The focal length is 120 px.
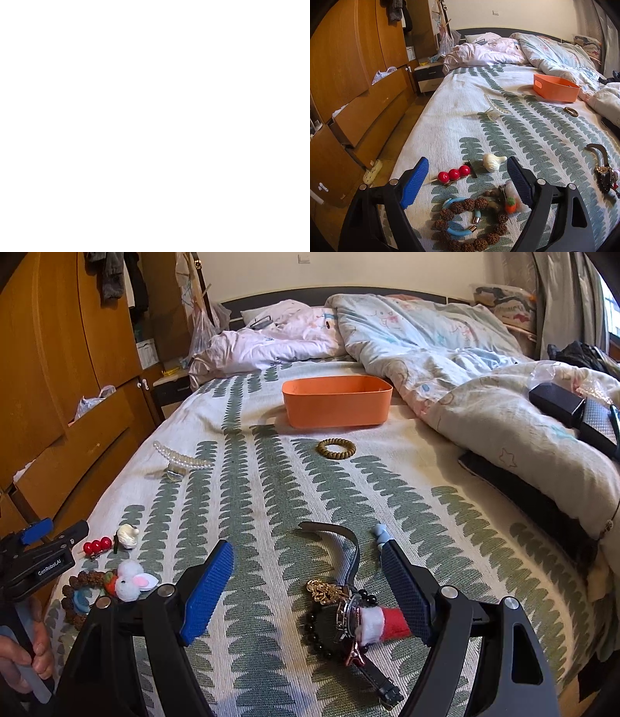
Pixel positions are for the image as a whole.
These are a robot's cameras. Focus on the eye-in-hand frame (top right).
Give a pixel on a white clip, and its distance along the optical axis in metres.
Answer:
(492, 161), 0.183 metres

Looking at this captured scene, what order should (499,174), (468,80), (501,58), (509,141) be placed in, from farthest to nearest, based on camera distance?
(501,58), (468,80), (509,141), (499,174)

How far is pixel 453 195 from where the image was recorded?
0.559 ft

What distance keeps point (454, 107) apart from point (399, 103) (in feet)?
2.925

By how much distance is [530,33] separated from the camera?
1159 mm

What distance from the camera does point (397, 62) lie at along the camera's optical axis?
1.066 metres

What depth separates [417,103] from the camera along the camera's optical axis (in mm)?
1465

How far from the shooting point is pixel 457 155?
23.3 centimetres

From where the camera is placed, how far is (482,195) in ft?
0.541

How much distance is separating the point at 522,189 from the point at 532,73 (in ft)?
2.632

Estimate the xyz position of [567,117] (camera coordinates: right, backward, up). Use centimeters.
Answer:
(29.5, -25.4, 2.5)

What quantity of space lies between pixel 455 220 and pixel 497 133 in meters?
0.209

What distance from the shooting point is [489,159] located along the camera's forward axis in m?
0.186

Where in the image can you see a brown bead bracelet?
(468, 223)

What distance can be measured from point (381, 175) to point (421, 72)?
1293mm

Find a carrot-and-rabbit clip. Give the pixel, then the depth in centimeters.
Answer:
(510, 206), 12.1 centimeters

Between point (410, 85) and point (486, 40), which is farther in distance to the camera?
point (410, 85)

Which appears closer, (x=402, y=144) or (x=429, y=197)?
(x=429, y=197)

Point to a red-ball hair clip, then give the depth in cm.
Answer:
(454, 174), 18.0 cm

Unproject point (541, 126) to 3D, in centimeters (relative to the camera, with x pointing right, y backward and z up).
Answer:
(19.7, -26.7, 0.0)

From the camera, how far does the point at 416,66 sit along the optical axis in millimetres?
1520

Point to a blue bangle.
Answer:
[463, 214]
